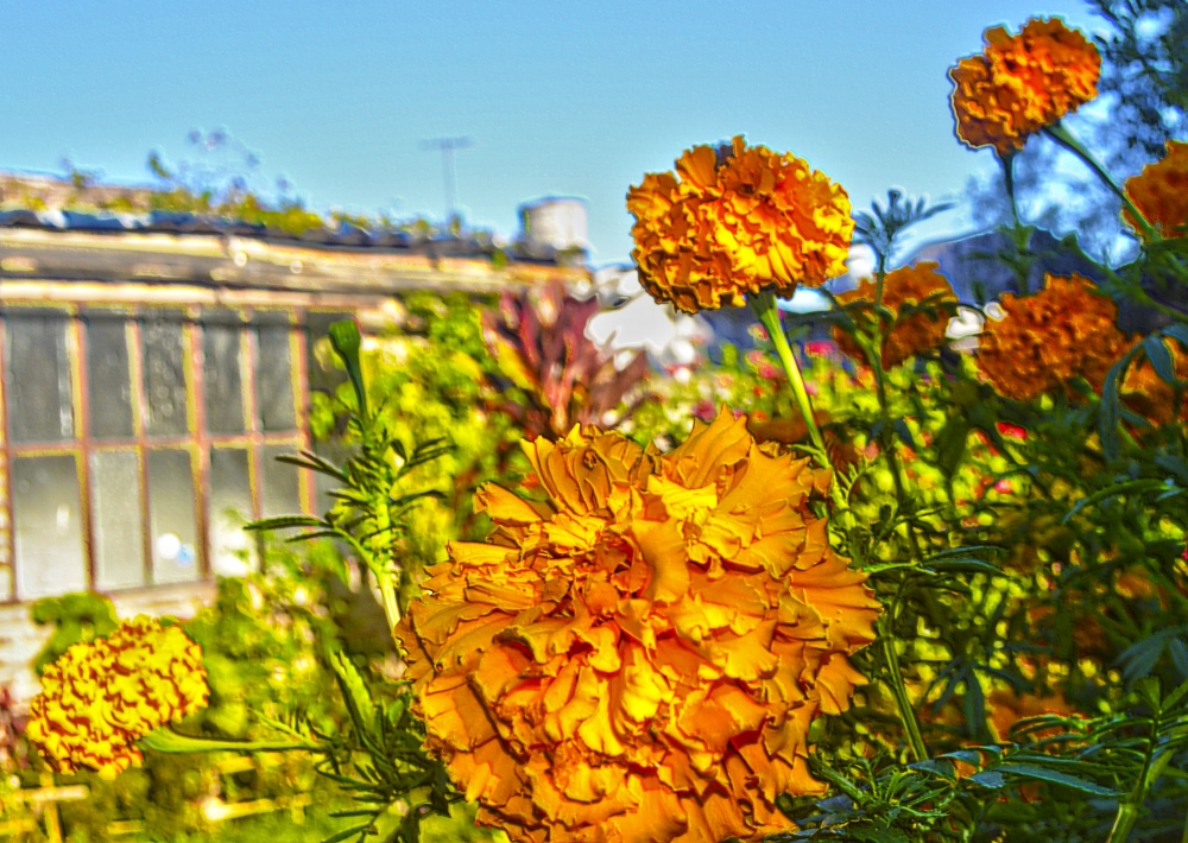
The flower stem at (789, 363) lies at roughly 23.6 inches from the camera.
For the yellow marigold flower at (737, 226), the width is 3.0 inches.
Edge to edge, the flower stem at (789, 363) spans 0.2 inches.
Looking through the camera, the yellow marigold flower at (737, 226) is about 23.7 inches away.
